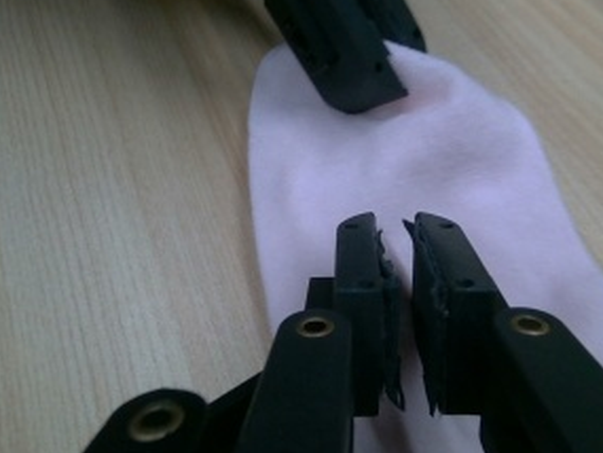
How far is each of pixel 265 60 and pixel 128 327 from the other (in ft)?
0.294

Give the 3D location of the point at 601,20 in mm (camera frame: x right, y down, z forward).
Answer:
(110, -76, 154)

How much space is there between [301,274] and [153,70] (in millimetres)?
92

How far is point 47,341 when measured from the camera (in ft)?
0.377

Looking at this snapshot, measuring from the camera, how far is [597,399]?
4.6 centimetres

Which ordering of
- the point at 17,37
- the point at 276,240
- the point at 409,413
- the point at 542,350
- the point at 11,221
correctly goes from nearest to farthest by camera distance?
the point at 542,350 < the point at 409,413 < the point at 276,240 < the point at 11,221 < the point at 17,37

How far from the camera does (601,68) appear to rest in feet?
0.471

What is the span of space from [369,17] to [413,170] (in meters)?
0.045

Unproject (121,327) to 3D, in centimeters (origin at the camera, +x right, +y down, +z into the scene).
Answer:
(-4.2, 2.4, 11.5)

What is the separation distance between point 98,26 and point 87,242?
0.084 metres

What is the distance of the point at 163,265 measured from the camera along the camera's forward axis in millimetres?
122

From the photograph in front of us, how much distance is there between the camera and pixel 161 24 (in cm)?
16.5

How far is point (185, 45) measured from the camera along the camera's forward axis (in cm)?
15.9

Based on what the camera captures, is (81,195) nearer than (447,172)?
No

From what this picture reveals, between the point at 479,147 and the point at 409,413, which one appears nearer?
the point at 409,413

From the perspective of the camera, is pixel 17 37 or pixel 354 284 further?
pixel 17 37

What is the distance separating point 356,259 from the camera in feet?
0.238

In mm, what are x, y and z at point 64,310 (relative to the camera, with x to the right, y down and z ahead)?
(-56, 20, 118)

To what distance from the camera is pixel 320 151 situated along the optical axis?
118 millimetres

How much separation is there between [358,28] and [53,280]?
0.098m

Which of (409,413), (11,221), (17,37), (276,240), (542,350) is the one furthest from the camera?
(17,37)

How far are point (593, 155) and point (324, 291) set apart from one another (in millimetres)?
103

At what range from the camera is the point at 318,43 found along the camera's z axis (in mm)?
117
